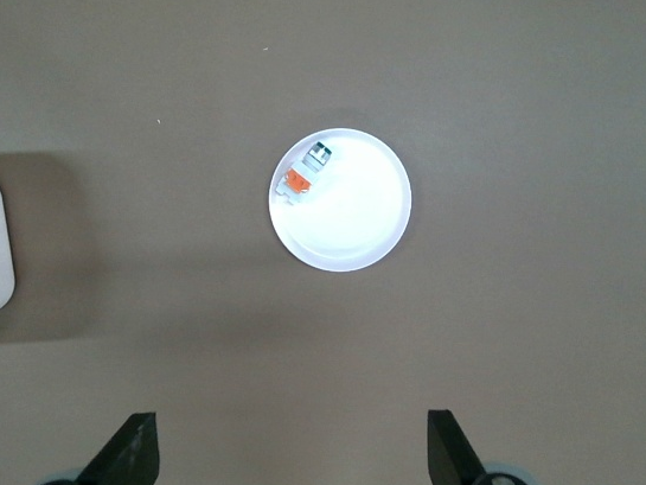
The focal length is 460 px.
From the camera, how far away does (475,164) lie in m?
0.605

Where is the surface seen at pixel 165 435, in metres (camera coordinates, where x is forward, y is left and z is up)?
(0.649, 0.227, -0.278)

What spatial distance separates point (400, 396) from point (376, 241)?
0.224 metres

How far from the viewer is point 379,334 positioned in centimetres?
63.1

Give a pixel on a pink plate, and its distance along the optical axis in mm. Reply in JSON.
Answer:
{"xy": [356, 222], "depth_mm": 610}

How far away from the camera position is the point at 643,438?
0.646m

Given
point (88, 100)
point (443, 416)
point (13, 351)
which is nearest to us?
point (443, 416)

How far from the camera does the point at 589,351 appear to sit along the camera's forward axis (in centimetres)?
63.2

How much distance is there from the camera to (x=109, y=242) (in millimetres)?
618

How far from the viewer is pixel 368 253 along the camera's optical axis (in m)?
0.610

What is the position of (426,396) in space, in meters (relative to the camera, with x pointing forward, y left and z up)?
(0.641, -0.145, -0.218)

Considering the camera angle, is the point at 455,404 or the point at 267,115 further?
the point at 455,404

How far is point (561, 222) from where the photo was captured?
612 millimetres

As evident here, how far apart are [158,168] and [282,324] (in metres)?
0.266

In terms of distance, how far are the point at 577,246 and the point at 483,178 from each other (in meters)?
0.160

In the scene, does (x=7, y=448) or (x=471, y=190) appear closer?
(x=471, y=190)

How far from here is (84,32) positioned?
58.8 centimetres

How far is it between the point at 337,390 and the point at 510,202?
34.9cm
